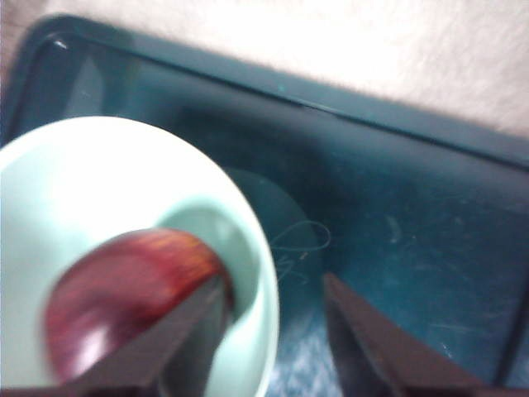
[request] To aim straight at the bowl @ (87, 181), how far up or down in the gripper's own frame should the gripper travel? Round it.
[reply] The gripper-frame vertical offset from the gripper line to the bowl @ (87, 181) comes out to 3 centimetres up.
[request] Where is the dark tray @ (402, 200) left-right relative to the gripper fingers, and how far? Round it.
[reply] The off-center distance of the dark tray @ (402, 200) from the gripper centerline is 5 centimetres right.
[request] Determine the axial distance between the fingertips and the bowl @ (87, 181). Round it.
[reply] Moving straight along its axis, the tool tip reaches the level of the bowl @ (87, 181) after 3 centimetres.
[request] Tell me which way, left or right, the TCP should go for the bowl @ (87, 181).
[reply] The bowl @ (87, 181) lies to the gripper's left.
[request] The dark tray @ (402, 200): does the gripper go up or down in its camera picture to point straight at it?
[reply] Aiming the end effector at the dark tray @ (402, 200) requires, in the camera image, a move up.
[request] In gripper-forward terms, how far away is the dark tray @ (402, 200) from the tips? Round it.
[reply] The fingertips would come level with the dark tray @ (402, 200) after a forward move of 4 centimetres.
